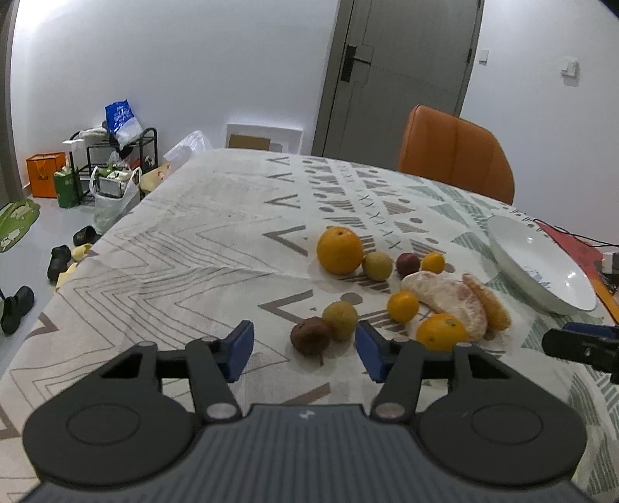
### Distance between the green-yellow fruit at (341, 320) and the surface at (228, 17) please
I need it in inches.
69.5

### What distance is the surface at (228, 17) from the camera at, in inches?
45.6

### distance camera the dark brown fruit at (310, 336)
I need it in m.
0.173

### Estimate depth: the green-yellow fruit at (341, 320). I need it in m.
0.187

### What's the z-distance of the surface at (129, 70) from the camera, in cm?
125.7

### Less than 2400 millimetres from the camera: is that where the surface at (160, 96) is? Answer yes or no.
Yes.

